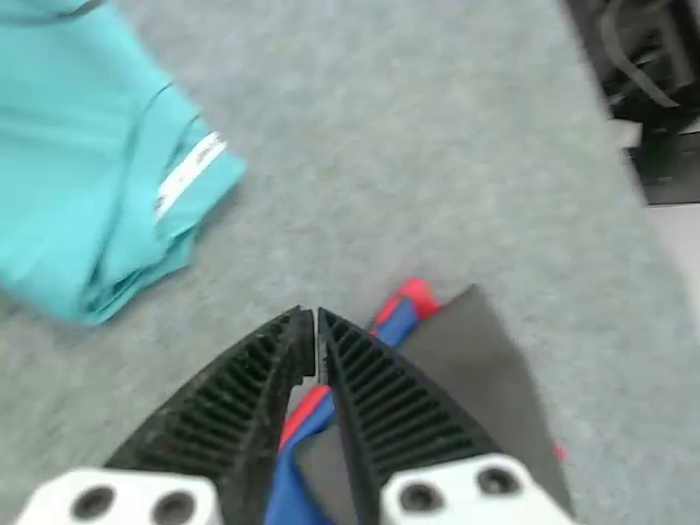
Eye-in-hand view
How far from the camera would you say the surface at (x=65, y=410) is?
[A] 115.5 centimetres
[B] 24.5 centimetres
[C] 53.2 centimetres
[B]

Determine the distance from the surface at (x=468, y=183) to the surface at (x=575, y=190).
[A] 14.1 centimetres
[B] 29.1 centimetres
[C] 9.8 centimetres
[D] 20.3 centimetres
[C]

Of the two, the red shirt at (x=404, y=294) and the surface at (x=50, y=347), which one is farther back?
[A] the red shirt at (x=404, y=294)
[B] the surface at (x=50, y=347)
[A]

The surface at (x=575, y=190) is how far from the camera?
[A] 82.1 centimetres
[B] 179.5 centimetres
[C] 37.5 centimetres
[C]

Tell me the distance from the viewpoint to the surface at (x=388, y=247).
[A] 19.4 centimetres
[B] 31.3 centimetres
[B]

